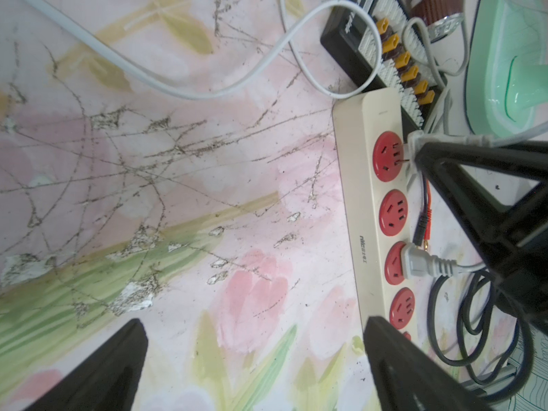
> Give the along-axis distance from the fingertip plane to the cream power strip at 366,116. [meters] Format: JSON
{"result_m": 0.113}
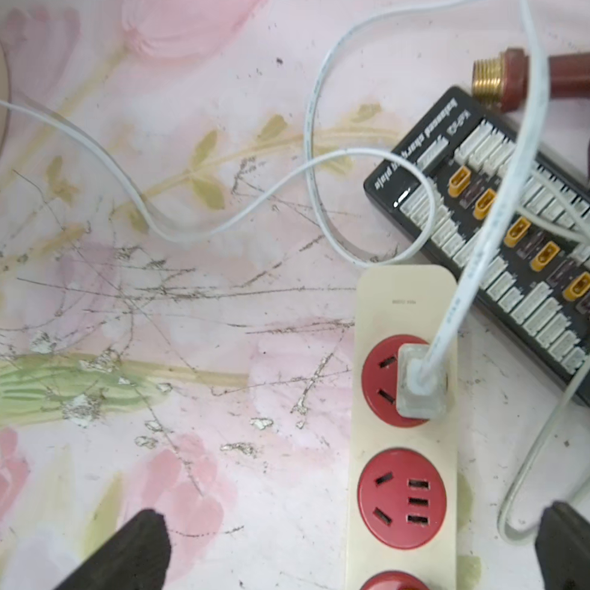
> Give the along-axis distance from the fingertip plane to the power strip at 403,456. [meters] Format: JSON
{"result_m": 0.062}
